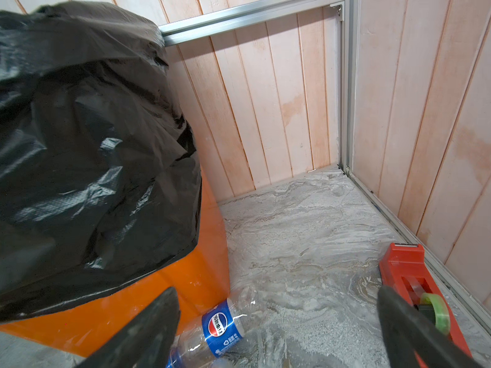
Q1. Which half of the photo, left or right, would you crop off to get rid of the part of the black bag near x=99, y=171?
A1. Left

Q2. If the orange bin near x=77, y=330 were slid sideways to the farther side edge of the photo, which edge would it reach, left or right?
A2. Right

